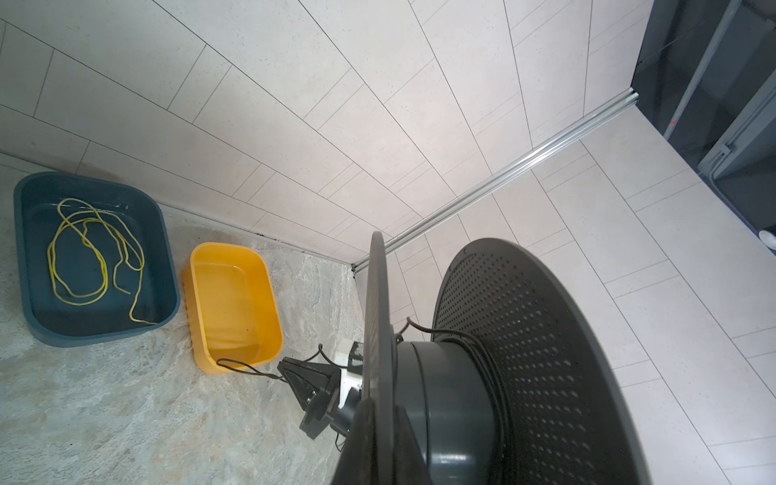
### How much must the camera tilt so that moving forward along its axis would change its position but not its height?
22 deg.

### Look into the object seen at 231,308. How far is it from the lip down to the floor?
0.06 metres.

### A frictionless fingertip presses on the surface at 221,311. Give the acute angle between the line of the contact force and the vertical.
2 deg.

